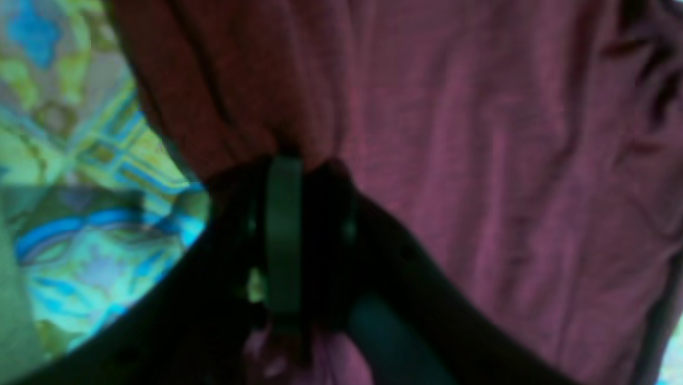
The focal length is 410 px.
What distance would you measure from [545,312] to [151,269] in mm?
170

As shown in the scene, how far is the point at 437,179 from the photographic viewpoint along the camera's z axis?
6.29 inches

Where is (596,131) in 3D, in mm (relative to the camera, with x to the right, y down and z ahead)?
(108, -26, 186)

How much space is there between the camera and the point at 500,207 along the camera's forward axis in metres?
0.174

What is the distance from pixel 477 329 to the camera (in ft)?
0.212

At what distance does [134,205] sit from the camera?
13.6cm

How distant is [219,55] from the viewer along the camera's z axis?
11.8 cm

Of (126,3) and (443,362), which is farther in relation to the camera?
(126,3)

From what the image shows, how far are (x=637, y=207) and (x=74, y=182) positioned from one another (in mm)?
243

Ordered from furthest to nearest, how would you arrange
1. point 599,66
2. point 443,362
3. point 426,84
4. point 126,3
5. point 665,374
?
point 665,374, point 599,66, point 426,84, point 126,3, point 443,362

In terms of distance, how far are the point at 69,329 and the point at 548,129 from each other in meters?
0.199

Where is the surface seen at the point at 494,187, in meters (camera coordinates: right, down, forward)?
(0.061, -0.002, 0.171)

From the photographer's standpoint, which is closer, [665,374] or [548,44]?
[548,44]

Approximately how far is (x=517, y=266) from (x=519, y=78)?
0.259ft

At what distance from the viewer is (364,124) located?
0.475 feet

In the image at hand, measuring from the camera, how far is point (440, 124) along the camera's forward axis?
15.6 centimetres

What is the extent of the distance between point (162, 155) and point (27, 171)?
4.2cm

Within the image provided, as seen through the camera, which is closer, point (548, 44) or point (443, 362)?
point (443, 362)

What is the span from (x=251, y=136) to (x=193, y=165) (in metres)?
0.023

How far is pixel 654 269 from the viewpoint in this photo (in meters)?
0.211

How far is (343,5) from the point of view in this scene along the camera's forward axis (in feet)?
0.427

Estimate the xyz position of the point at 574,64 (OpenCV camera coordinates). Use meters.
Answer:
(0.093, -0.051, 0.174)

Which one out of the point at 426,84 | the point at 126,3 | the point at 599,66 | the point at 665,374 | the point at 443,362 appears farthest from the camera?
the point at 665,374
